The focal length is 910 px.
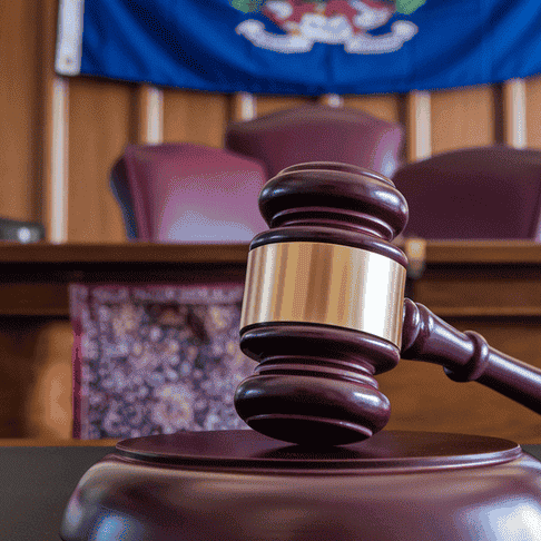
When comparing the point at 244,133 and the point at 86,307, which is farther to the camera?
the point at 244,133

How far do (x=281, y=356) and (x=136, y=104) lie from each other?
365cm

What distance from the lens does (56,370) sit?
5.55 ft

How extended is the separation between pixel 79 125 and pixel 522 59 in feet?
6.21

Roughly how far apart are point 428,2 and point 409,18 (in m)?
0.11

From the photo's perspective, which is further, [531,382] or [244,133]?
[244,133]

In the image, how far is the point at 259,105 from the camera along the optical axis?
3.88 m

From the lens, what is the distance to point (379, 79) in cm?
377

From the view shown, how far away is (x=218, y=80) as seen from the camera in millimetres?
3797

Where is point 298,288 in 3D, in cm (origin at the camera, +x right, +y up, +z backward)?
(1, -1, -34)

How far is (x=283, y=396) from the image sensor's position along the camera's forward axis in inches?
13.4

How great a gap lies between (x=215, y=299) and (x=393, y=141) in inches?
58.3

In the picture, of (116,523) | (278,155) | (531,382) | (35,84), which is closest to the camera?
(116,523)

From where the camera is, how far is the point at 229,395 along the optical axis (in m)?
1.58

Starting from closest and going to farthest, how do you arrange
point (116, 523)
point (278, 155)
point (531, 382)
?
point (116, 523) → point (531, 382) → point (278, 155)

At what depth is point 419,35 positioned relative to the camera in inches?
148

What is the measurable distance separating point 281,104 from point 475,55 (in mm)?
848

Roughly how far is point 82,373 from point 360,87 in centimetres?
246

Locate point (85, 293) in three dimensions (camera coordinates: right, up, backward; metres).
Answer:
(-0.33, -0.04, -1.66)

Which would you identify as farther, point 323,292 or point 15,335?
point 15,335

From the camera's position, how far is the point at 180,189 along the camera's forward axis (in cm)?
255

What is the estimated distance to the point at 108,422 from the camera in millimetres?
1586

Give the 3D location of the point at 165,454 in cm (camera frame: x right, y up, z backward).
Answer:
(-4, -7, -34)
